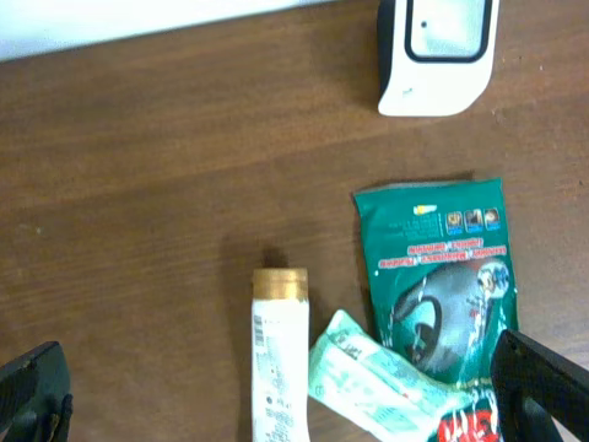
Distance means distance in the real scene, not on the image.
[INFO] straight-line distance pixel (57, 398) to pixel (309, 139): 33.9 cm.
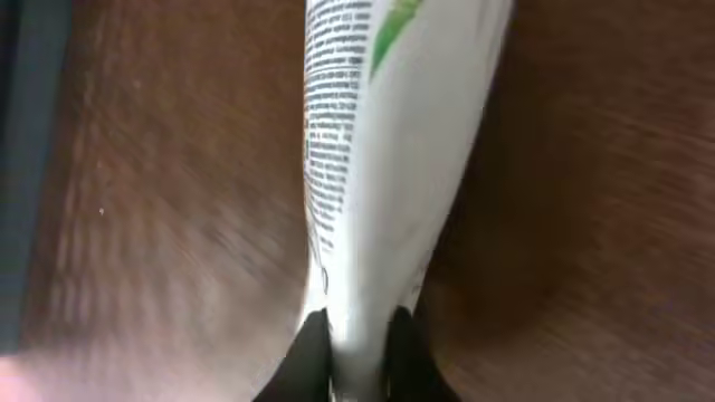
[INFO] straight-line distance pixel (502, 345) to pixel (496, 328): 0.5 cm.
